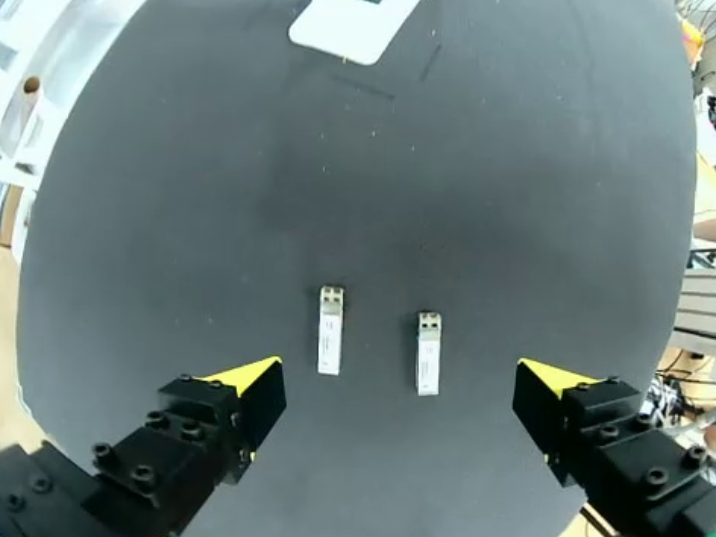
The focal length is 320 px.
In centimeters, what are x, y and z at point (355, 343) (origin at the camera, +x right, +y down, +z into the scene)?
(-0.2, 5.0, 20.9)

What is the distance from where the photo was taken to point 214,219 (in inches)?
8.29

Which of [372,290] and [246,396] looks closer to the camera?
[246,396]

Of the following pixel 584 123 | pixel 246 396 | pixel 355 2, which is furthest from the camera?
pixel 584 123

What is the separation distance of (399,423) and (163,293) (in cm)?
19.9

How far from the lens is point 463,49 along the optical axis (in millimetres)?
206

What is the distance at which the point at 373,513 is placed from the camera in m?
0.21

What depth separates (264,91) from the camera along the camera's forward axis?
0.688 ft

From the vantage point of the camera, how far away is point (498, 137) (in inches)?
8.13

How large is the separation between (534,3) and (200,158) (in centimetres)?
35.0

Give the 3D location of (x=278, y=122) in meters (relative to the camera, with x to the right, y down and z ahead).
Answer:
(-0.060, -0.104, 0.210)

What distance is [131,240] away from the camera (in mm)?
212

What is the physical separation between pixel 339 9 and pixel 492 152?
0.573 ft

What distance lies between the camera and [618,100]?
0.20 meters

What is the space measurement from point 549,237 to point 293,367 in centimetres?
20.8

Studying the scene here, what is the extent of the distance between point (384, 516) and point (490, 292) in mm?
207

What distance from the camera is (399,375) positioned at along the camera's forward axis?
20.9 cm

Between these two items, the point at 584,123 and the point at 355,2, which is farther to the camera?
the point at 584,123

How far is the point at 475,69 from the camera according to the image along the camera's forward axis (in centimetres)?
20.6

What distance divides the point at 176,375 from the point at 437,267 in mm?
213

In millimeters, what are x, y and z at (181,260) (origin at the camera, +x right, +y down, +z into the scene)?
(-132, -4, 211)

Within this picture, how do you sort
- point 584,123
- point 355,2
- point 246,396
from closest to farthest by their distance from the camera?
point 246,396
point 355,2
point 584,123
